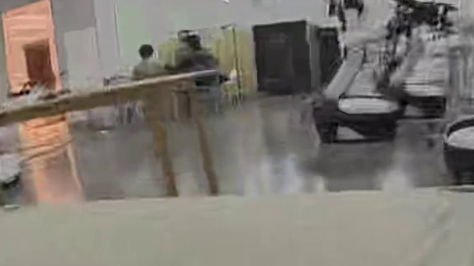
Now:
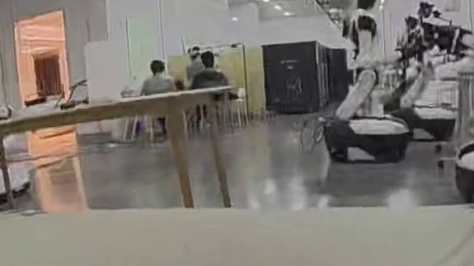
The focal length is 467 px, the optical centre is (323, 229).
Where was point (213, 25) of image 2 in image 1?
[205, 6]
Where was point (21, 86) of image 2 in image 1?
[11, 76]
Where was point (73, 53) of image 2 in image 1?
[61, 42]
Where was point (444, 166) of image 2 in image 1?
[434, 144]
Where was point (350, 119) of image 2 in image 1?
[339, 99]
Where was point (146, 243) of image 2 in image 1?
[117, 236]
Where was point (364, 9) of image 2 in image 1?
out of view
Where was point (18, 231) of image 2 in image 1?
out of view
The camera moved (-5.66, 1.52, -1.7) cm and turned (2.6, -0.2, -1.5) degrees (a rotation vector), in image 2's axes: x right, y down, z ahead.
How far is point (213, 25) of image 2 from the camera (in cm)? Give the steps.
Same point in image 1: (205, 6)
Lens distortion: too large to triangulate
Depth by eye ≈ 780.9 cm
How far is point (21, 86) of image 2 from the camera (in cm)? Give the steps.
Same point in image 1: (11, 76)
Lens distortion: too large to triangulate
Depth by eye ≈ 660.5 cm
